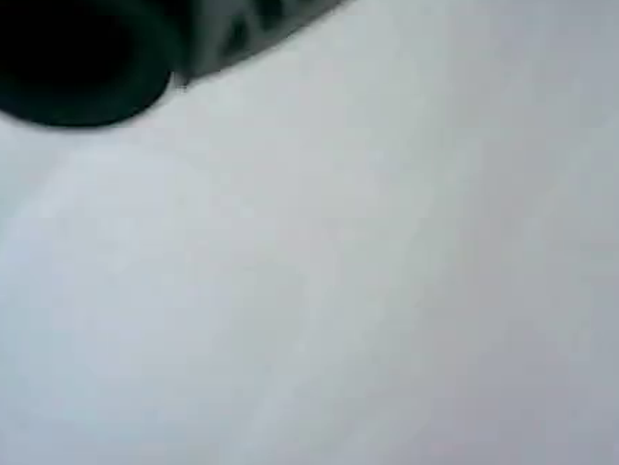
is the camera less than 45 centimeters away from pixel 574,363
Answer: yep
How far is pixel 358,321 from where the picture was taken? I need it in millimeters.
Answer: 253
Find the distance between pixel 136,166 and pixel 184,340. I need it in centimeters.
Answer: 7
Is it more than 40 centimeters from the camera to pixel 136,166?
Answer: nope
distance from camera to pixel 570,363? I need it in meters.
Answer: 0.25
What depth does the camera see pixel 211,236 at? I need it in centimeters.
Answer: 25
